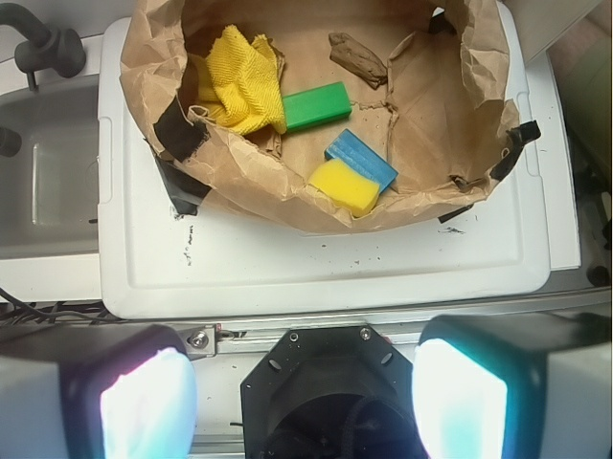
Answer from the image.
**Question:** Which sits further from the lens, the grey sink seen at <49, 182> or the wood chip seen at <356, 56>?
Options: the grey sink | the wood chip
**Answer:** the grey sink

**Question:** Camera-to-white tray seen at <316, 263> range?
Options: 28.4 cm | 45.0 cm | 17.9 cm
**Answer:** 28.4 cm

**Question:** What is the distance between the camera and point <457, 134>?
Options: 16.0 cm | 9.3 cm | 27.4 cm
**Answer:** 27.4 cm

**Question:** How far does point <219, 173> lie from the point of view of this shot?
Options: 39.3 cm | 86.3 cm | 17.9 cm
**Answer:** 17.9 cm

